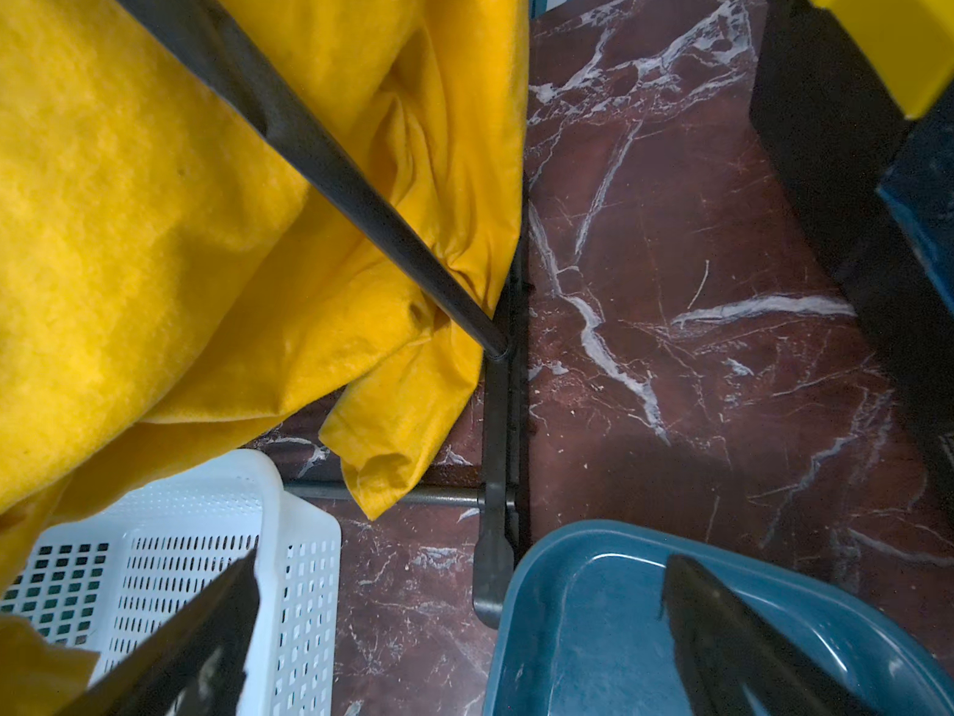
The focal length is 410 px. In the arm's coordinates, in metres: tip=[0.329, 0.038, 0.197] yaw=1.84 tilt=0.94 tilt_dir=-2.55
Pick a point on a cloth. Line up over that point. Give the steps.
Cloth: pixel (133, 295)
Spot straight below the gripper: (567, 556)
Error right in the picture ≈ -0.071 m
Error up in the picture ≈ 0.061 m
Picture right, in the arm's axes = (cos(yaw), sin(yaw)) = (cos(1.84), sin(1.84)) = (-0.266, 0.964)
Picture up, in the arm's axes = (-sin(yaw), cos(yaw)) = (-0.964, -0.266)
Move = error right * picture right + error up * picture up = -0.071 * (-0.266, 0.964) + 0.061 * (-0.964, -0.266) = (-0.040, -0.085) m
Target = tip + move = (0.329, 0.038) + (-0.040, -0.085) = (0.289, -0.047) m
Length of the move = sqrt((-0.040)^2 + (-0.085)^2) = 0.094 m
Lined up to begin with (within 0.02 m)? 0.094 >= 0.02, so no
